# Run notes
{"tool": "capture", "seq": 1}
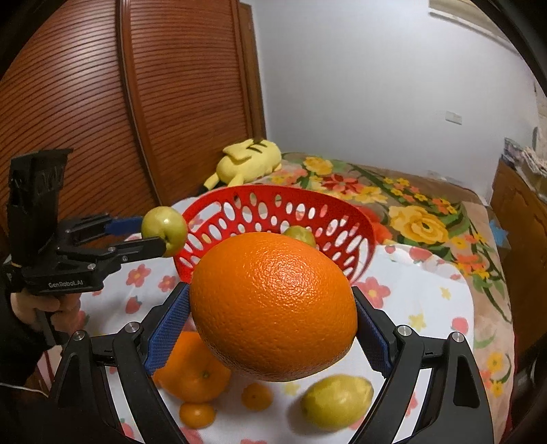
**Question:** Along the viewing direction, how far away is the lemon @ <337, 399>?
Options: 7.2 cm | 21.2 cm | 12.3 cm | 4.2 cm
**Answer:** 12.3 cm

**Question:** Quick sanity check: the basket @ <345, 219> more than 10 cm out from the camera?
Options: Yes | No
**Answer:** Yes

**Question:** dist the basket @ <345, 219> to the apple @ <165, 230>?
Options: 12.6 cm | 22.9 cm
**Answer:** 22.9 cm

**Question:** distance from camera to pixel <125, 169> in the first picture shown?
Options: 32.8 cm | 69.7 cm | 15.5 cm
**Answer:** 69.7 cm

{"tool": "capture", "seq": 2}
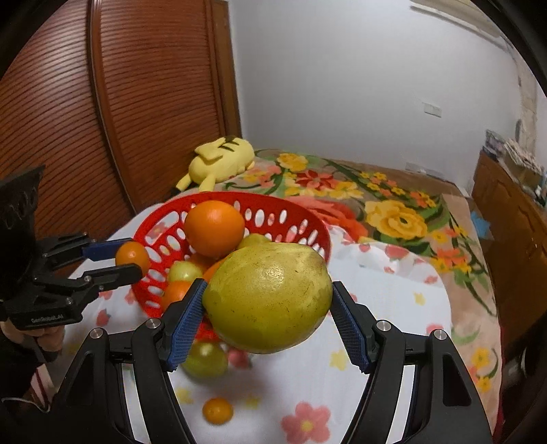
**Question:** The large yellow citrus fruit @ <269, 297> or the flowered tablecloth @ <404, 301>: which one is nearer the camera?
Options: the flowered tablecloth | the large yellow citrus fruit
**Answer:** the large yellow citrus fruit

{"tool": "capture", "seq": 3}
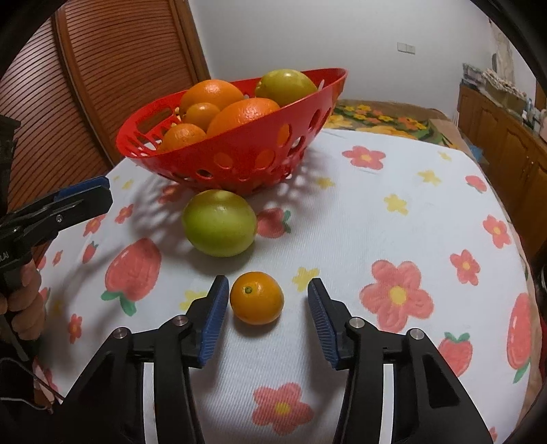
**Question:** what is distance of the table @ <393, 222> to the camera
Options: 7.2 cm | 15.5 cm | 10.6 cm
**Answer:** 15.5 cm

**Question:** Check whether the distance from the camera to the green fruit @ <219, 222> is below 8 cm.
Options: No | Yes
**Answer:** No

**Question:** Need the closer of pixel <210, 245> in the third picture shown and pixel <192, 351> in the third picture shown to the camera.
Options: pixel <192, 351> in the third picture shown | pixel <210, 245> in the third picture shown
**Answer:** pixel <192, 351> in the third picture shown

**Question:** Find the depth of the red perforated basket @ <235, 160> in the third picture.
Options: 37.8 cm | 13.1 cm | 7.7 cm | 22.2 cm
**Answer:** 13.1 cm

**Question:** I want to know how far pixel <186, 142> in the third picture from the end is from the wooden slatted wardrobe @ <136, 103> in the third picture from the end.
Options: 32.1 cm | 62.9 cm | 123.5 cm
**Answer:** 32.1 cm

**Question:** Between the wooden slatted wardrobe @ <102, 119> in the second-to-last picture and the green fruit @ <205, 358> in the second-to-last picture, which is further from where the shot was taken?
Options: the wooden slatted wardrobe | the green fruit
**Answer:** the wooden slatted wardrobe

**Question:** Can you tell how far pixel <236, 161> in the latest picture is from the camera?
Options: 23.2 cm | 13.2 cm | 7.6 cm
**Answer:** 13.2 cm

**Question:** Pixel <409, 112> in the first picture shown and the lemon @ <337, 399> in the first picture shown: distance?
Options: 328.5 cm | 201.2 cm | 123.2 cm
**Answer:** 201.2 cm

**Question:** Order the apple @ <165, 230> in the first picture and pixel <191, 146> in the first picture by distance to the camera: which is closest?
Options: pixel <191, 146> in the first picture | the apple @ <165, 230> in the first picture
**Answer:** the apple @ <165, 230> in the first picture

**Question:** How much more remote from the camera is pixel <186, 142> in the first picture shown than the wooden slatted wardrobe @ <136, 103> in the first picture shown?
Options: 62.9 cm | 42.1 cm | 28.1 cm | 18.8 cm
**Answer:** 28.1 cm

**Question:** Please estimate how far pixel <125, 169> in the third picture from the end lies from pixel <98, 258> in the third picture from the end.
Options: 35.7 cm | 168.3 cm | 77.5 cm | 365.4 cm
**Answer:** 77.5 cm

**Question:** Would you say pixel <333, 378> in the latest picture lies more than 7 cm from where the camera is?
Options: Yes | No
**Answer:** Yes

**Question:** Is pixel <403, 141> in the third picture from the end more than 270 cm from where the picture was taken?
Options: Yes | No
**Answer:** No

